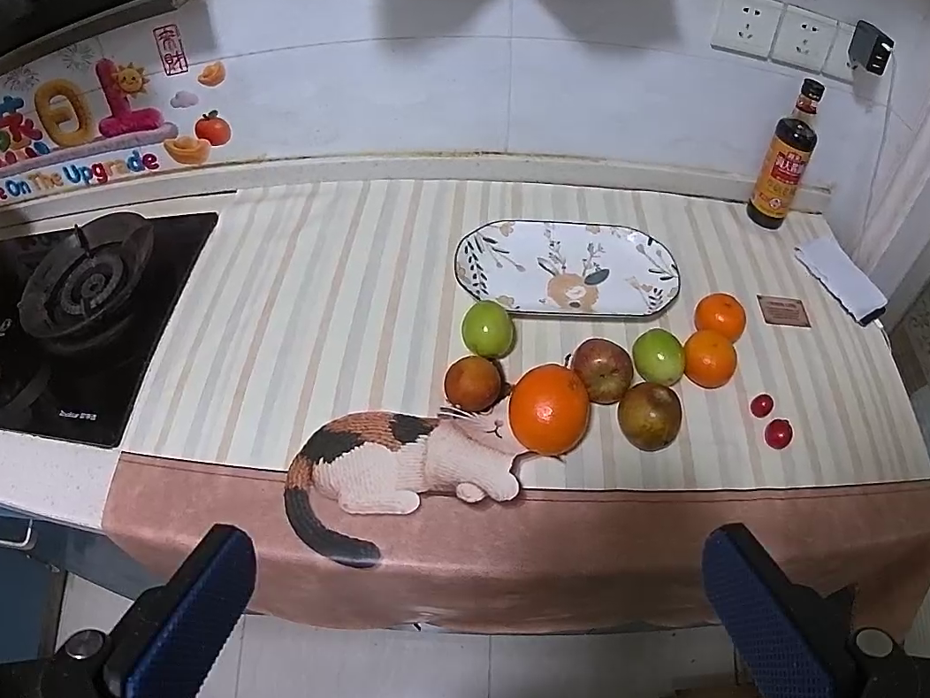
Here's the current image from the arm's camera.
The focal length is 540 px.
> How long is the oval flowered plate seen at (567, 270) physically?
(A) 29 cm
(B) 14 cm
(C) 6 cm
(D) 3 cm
A
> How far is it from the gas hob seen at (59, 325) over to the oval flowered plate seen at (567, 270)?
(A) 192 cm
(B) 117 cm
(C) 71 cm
C
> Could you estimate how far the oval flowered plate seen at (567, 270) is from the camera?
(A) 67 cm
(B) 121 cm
A
